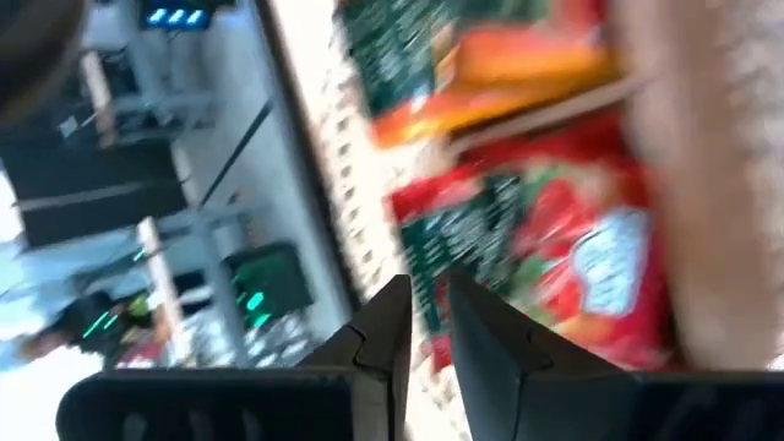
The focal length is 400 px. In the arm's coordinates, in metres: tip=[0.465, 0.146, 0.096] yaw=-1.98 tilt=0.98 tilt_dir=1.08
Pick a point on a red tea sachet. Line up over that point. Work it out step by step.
Red tea sachet: at (553, 256)
Going straight down, the gripper lands at: (493, 273)
Error right in the image ≈ 0.012 m
Error up in the image ≈ 0.006 m
Image right, in the arm's axes = (cos(yaw), sin(yaw)) = (cos(-1.98), sin(-1.98)) = (-0.398, -0.917)
Image up, in the arm's axes = (-sin(yaw), cos(yaw)) = (0.917, -0.398)
Move = error right × image right + error up × image up = 0.012 × (-0.398, -0.917) + 0.006 × (0.917, -0.398) = (0.001, -0.013) m
New position = tip + move = (0.465, 0.146) + (0.001, -0.013) = (0.466, 0.133) m
Length of the move = √(0.001² + (-0.013)²) = 0.013 m
Lined up already (within 0.02 m)? 0.013 < 0.02, so yes
